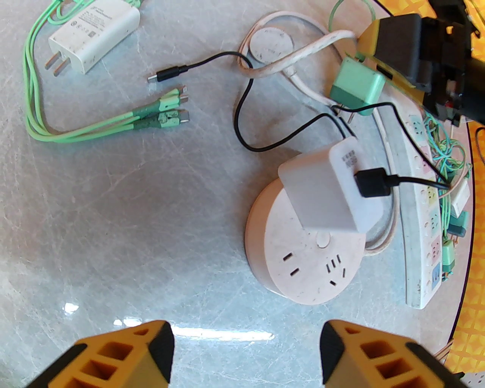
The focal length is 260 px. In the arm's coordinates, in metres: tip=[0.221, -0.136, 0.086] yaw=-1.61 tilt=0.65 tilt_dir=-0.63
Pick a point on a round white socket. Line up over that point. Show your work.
Round white socket: pixel (307, 261)
Spot straight below the gripper: (181, 276)
Offset right in the image ~ 0.081 m
Offset up in the image ~ 0.008 m
Image right, in the arm's axes = (cos(yaw), sin(yaw)) = (cos(-1.61), sin(-1.61)) = (-0.039, -0.999)
Image up, in the arm's axes = (-sin(yaw), cos(yaw)) = (0.999, -0.039)
Move = offset right * image right + offset up * image up = 0.081 * (-0.039, -0.999) + 0.008 * (0.999, -0.039) = (0.005, -0.081) m
New position = tip + move = (0.221, -0.136) + (0.005, -0.081) = (0.226, -0.217) m
Length of the move = sqrt(0.005**2 + (-0.081)**2) = 0.081 m
Already lined up (within 0.02 m)? 0.081 >= 0.02, so no
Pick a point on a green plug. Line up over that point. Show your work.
Green plug: pixel (356, 88)
Spot straight below the gripper: (181, 276)
Offset right in the image ~ 0.136 m
Offset up in the image ~ 0.149 m
Image right, in the arm's axes = (cos(yaw), sin(yaw)) = (cos(-1.61), sin(-1.61)) = (-0.039, -0.999)
Image up, in the arm's axes = (-sin(yaw), cos(yaw)) = (0.999, -0.039)
Move = offset right * image right + offset up * image up = 0.136 * (-0.039, -0.999) + 0.149 * (0.999, -0.039) = (0.144, -0.142) m
New position = tip + move = (0.221, -0.136) + (0.144, -0.142) = (0.365, -0.278) m
Length of the move = sqrt(0.144**2 + (-0.142)**2) = 0.202 m
Already lined up (within 0.02 m)? 0.202 >= 0.02, so no
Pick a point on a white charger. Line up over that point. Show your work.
White charger: pixel (330, 193)
Spot straight below the gripper: (181, 276)
Offset right in the image ~ 0.062 m
Offset up in the image ~ 0.051 m
Image right, in the arm's axes = (cos(yaw), sin(yaw)) = (cos(-1.61), sin(-1.61)) = (-0.039, -0.999)
Image up, in the arm's axes = (-sin(yaw), cos(yaw)) = (0.999, -0.039)
Move = offset right * image right + offset up * image up = 0.062 * (-0.039, -0.999) + 0.051 * (0.999, -0.039) = (0.049, -0.064) m
New position = tip + move = (0.221, -0.136) + (0.049, -0.064) = (0.270, -0.200) m
Length of the move = sqrt(0.049**2 + (-0.064)**2) = 0.081 m
Already lined up (within 0.02 m)? 0.081 >= 0.02, so no
